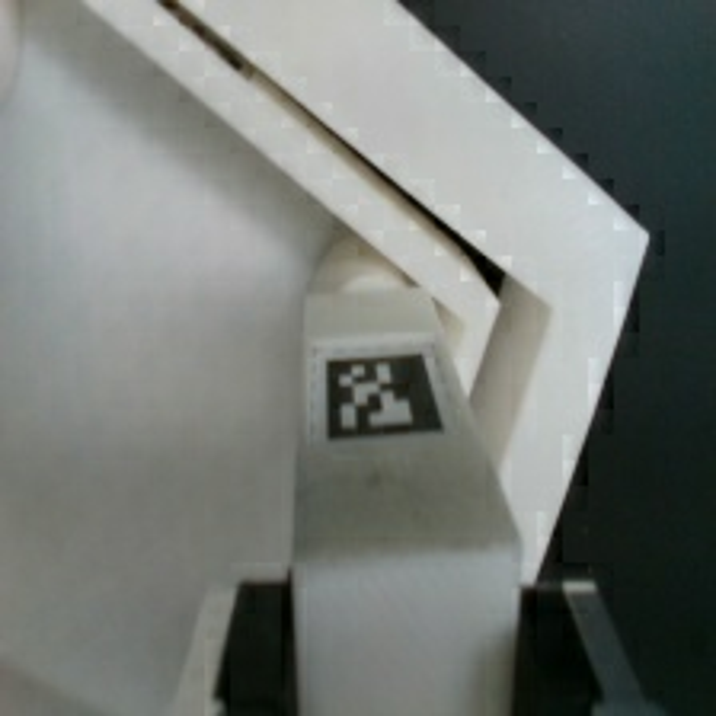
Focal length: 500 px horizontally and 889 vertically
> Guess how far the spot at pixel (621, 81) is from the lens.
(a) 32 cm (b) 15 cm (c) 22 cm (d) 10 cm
(b) 15 cm
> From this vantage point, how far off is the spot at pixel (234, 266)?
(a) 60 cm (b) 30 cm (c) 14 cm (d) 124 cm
(c) 14 cm
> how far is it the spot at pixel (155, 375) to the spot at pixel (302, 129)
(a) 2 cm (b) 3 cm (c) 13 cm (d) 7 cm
(d) 7 cm
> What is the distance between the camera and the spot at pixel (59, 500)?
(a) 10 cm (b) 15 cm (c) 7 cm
(b) 15 cm
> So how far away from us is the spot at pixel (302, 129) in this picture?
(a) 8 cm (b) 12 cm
(b) 12 cm
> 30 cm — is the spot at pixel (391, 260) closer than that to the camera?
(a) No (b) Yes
(b) Yes
